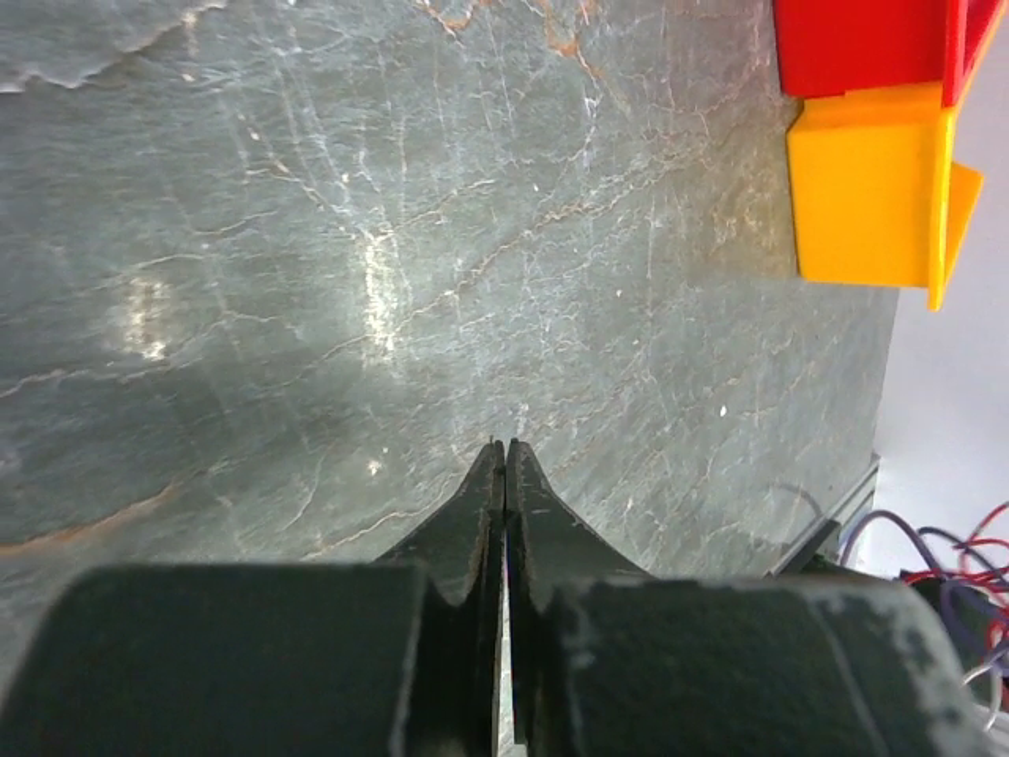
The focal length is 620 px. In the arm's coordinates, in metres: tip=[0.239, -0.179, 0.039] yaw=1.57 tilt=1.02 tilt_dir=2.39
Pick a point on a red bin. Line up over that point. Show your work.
Red bin: at (860, 44)
Spot straight below the gripper: (414, 435)
Error right in the image ≈ 0.234 m
Error up in the image ≈ 0.145 m
Image right, in the arm's axes = (cos(yaw), sin(yaw)) = (cos(1.57), sin(1.57)) = (0.001, 1.000)
Image up, in the arm's axes = (-sin(yaw), cos(yaw)) = (-1.000, 0.001)
Move = error right × image right + error up × image up = 0.234 × (0.001, 1.000) + 0.145 × (-1.000, 0.001) = (-0.145, 0.234) m
Goal = tip + move = (0.239, -0.179) + (-0.145, 0.234) = (0.094, 0.055) m
Length of the move = √((-0.145)² + 0.234²) = 0.275 m
Lined up before the move (within 0.02 m)? 0.275 ≥ 0.02, so no
